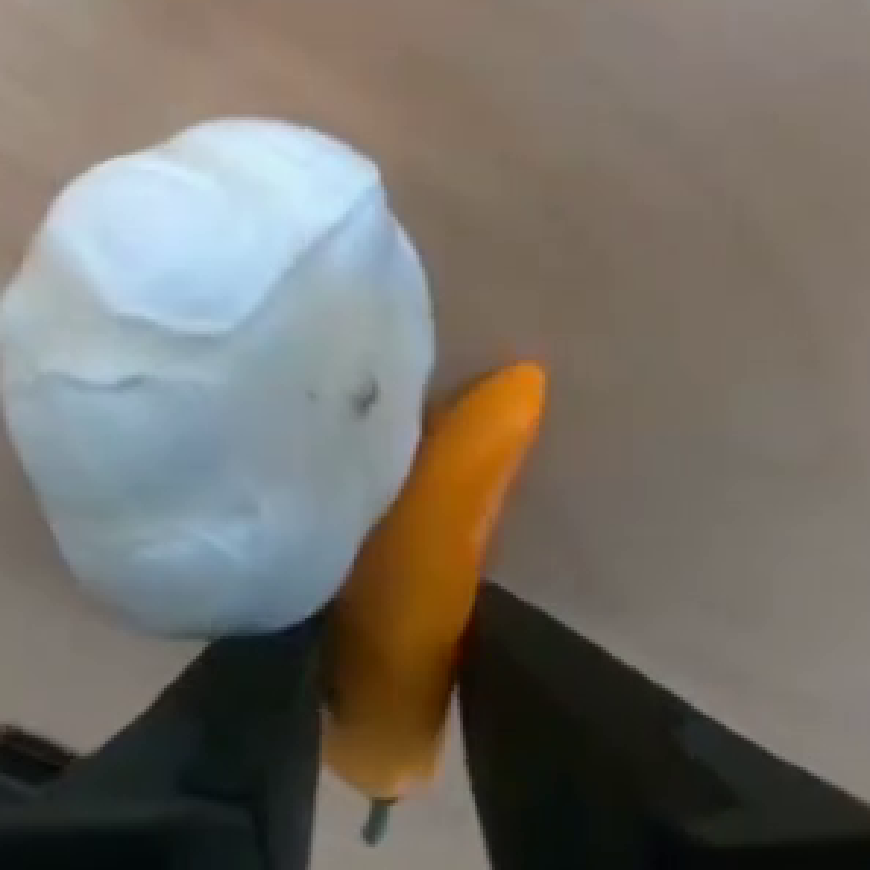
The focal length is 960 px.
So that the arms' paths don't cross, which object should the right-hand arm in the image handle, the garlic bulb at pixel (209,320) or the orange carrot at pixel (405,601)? the orange carrot
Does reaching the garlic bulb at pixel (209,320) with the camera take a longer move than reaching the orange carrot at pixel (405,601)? no
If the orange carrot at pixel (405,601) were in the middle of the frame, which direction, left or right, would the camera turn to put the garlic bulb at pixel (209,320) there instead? left
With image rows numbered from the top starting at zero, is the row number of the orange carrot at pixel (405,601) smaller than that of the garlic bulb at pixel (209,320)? no
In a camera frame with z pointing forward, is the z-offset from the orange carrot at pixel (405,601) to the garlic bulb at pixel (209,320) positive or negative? negative
